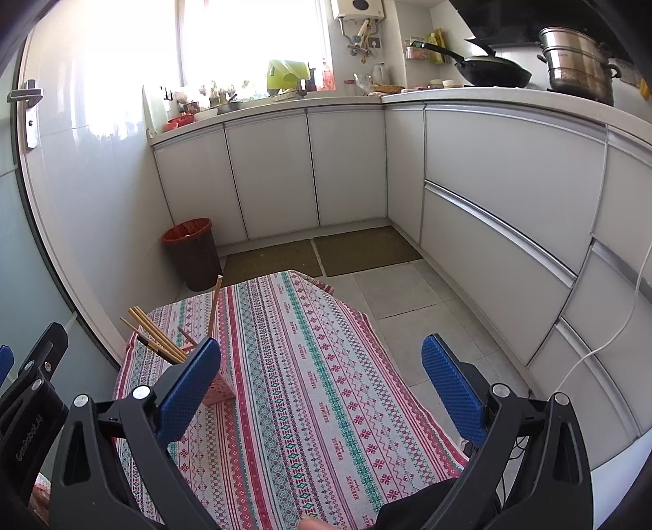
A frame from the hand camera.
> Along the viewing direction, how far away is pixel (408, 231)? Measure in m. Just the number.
1.226
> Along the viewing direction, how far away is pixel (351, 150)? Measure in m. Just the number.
1.187
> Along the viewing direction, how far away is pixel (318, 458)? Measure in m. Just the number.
0.306
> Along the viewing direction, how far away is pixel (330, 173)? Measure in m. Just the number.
1.240
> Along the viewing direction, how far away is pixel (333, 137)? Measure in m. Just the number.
1.138
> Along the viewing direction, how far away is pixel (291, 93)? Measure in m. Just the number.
1.319
